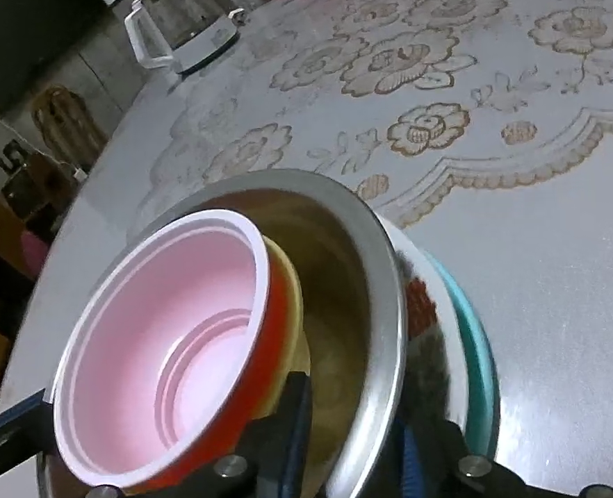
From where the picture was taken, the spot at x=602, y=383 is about 12.3 cm away.
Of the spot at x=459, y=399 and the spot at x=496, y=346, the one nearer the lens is the spot at x=459, y=399.
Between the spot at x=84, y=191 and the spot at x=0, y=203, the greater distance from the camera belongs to the spot at x=0, y=203.
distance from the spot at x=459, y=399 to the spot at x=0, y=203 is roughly 317.7 cm
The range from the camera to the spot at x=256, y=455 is 8.1 cm.
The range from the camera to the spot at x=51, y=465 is 14.3 cm.
